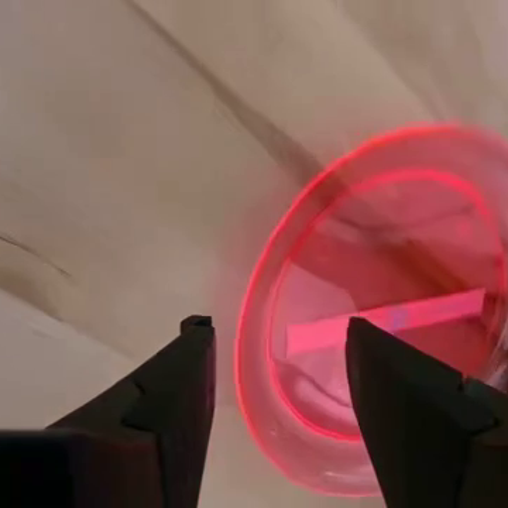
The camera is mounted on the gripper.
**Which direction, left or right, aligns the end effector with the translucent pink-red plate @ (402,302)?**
right

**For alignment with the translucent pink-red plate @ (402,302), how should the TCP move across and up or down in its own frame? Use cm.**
right 6.0, down 3.5

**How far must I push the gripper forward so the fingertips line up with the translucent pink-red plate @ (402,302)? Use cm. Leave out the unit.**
8.8

